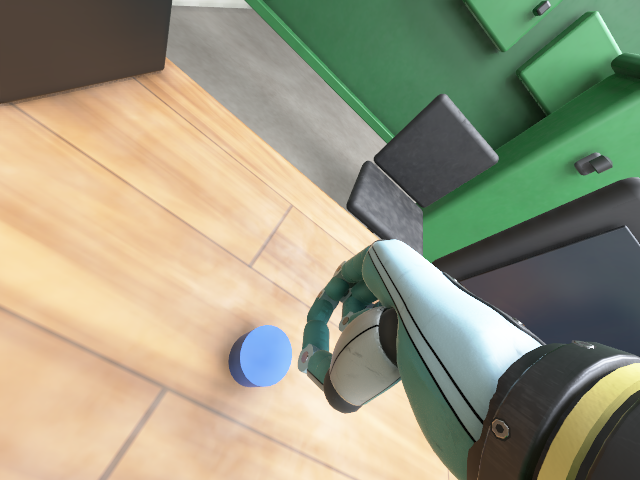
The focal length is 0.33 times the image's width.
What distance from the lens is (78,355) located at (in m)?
0.153

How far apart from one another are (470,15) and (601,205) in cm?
186.2

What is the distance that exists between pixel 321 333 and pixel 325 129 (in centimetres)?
249.8

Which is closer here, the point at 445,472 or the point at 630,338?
the point at 445,472

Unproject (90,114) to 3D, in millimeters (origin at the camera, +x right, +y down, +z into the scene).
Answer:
(-226, -123, 229)

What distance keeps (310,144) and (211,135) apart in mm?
1892

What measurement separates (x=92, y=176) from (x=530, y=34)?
2.177 m

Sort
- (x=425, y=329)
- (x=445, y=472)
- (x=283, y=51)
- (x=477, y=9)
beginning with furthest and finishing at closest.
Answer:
(x=283, y=51) > (x=477, y=9) > (x=445, y=472) > (x=425, y=329)

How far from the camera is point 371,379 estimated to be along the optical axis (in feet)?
0.306

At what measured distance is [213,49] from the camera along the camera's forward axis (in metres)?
1.871

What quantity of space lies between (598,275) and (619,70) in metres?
1.796

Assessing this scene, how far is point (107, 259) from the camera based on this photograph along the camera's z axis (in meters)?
0.185

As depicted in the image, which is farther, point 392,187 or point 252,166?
point 392,187

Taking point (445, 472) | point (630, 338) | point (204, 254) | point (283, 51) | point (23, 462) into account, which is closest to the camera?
point (23, 462)

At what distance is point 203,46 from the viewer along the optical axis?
1812 mm

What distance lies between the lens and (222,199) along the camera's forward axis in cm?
27.2

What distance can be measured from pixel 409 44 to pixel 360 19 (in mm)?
365

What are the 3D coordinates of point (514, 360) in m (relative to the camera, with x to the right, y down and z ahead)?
(0.051, 0.032, 0.061)

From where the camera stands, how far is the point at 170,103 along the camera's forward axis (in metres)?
0.292

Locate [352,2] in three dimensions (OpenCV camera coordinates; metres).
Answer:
(0.210, -1.535, 1.504)

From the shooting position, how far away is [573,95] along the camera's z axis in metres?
1.395

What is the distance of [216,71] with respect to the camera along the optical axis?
69.41 inches

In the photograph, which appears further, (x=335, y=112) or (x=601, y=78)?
(x=335, y=112)
